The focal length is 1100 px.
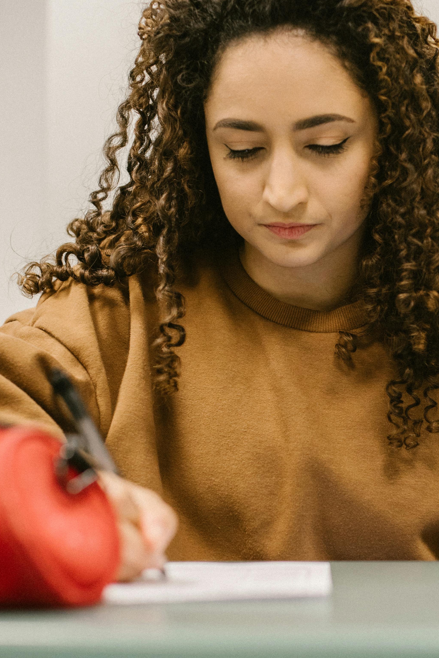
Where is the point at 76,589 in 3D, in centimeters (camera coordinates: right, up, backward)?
(-7, -12, -53)

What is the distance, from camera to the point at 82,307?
109 centimetres

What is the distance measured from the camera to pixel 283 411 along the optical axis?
1057 mm

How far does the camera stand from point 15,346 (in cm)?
95

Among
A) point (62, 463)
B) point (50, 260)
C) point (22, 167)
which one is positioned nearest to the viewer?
point (62, 463)

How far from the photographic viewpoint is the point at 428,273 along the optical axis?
109cm

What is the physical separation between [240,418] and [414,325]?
194mm

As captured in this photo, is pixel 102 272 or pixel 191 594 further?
pixel 102 272

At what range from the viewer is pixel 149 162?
1198 millimetres

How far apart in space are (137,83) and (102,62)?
85 centimetres

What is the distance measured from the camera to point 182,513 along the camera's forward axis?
1056mm

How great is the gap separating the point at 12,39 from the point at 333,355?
1.26 metres

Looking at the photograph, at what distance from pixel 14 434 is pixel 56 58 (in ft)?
5.07

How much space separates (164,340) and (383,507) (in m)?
0.26

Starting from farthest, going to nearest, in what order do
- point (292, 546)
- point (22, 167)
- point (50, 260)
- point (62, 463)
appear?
1. point (22, 167)
2. point (50, 260)
3. point (292, 546)
4. point (62, 463)

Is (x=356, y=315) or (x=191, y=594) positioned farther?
(x=356, y=315)

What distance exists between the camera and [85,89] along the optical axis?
2022 millimetres

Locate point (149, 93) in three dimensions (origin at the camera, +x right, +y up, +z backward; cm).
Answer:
(-8, 26, -121)

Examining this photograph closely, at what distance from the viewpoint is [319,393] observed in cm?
107

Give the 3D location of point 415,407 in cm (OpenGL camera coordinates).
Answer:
(19, -8, -106)

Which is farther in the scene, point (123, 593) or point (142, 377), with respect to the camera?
point (142, 377)

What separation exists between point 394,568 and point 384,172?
0.50 meters

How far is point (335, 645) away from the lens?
1.40 ft
